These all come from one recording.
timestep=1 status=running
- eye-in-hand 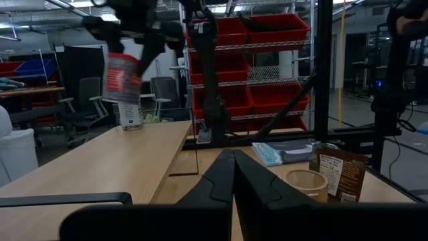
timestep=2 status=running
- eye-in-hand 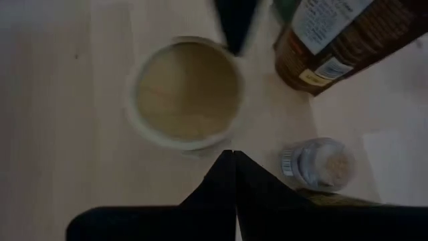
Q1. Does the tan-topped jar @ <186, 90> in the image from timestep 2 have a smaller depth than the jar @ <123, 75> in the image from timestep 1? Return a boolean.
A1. True

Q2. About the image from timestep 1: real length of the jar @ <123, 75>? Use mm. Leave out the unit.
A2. 83

